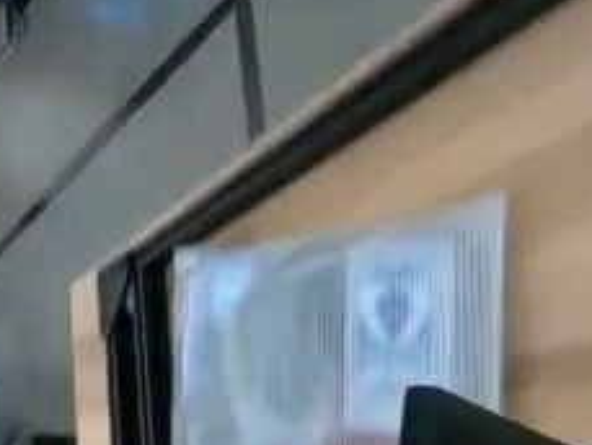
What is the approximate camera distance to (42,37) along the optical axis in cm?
327.9

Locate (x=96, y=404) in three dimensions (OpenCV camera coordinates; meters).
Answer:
(-0.173, 0.158, 0.704)

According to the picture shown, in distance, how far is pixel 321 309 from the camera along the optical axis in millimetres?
466

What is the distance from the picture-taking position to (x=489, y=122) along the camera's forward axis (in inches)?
16.10

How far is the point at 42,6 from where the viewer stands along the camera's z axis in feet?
10.89

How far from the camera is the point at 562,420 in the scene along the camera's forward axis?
35.9cm

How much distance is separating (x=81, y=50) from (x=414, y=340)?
275.1 cm

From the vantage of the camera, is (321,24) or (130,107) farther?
(130,107)

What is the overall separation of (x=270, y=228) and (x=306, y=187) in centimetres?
4.1

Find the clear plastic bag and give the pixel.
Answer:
(347, 412)

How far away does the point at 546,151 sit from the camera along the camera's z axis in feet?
1.26

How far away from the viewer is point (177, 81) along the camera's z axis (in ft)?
7.66

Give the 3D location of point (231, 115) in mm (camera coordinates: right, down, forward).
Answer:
(-167, -262, 2097)

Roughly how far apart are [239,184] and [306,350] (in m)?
0.13

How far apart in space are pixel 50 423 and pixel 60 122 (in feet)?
3.57

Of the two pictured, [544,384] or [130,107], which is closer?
[544,384]

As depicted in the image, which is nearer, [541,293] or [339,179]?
[541,293]

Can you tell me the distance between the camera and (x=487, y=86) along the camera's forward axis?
1.354ft
